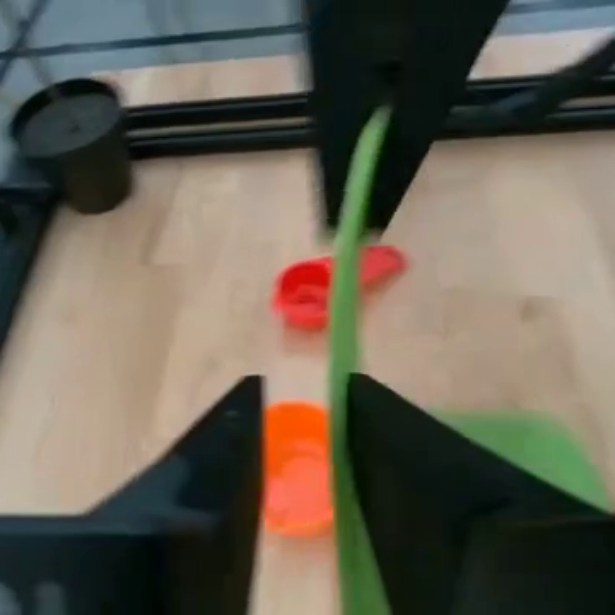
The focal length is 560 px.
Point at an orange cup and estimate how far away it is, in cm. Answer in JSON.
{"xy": [298, 511], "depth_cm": 38.2}
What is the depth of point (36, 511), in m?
0.419
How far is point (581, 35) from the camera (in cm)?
64.5
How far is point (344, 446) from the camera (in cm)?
9.9
